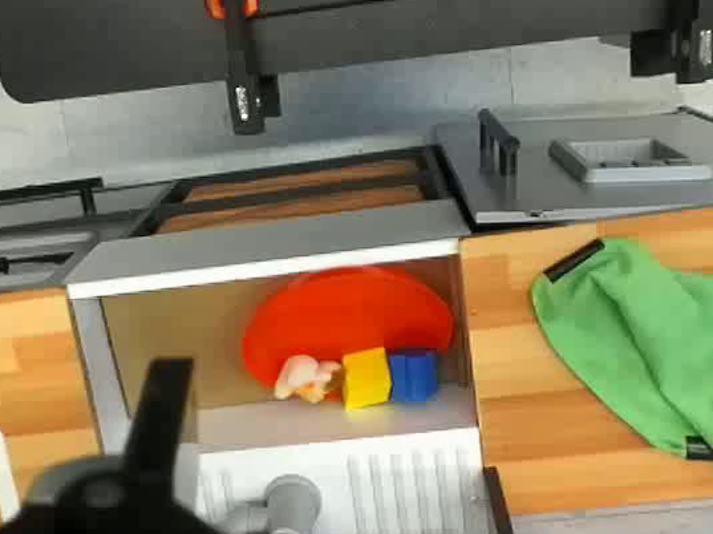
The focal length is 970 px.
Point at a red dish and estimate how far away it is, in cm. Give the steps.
Pixel: (355, 308)
Opposite edges: (243, 339), (442, 299)
Apparent size = sqrt((442 - 243)^2 + (339 - 299)^2) = 203 px
Actual size: about 18.2 cm
Distance = focal length * actual size / apparent size = 970 * 18.2 / 203 = 87.0 cm
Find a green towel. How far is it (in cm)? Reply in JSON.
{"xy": [644, 322], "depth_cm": 75.2}
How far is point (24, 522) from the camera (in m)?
0.117
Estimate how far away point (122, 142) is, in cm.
142.2
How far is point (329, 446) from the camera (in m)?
0.833
